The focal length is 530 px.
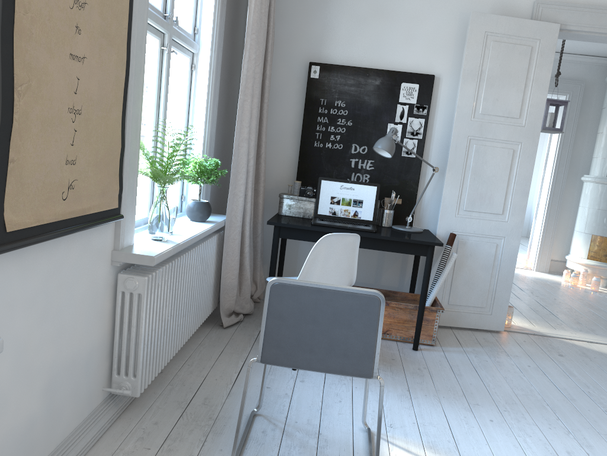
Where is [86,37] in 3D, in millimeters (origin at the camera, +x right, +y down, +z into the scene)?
(-694, -638, 1679)

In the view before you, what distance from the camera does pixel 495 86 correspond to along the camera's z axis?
383 centimetres

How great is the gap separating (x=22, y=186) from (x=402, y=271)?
127 inches

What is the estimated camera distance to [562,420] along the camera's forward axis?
2.78 m

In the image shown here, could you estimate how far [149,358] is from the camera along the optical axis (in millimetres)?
2400

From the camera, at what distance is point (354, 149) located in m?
4.07

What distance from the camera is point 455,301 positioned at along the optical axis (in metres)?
4.10

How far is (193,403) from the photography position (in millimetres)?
2519

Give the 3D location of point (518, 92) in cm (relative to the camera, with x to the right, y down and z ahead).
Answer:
(158, -106, 385)

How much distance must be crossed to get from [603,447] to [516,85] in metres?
2.49

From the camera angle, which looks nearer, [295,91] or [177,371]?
[177,371]

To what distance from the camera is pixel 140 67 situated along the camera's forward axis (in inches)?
85.8

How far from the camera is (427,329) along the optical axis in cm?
368

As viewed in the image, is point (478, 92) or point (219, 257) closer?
point (219, 257)

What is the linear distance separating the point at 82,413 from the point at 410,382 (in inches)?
70.2

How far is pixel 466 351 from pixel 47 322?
282 cm

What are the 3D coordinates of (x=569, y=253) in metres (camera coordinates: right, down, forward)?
(3.48, 0.20, 6.86)

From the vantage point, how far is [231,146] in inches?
163

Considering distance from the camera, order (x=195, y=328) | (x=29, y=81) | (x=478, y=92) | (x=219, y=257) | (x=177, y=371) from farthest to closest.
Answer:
1. (x=478, y=92)
2. (x=219, y=257)
3. (x=195, y=328)
4. (x=177, y=371)
5. (x=29, y=81)

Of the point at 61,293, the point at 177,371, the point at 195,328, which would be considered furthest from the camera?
the point at 195,328

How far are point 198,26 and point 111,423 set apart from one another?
2.28m

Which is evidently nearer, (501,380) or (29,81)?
(29,81)

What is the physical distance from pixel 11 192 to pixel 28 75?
32cm
